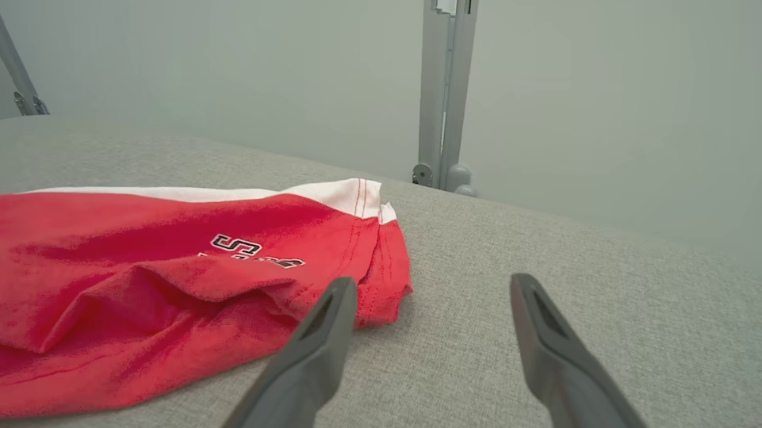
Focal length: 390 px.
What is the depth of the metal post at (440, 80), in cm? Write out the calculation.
Actual size ≈ 7.2 cm
Endpoints: (421, 79), (468, 82)
Size in the image = √((468 − 421)² + (82 − 79)²) = 47 px
Depth = focal length × actual size / size in the image = 390 × 7.2 / 47 = 59.7 cm
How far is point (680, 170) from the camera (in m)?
0.567
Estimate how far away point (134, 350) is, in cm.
17.5
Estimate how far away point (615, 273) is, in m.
0.274
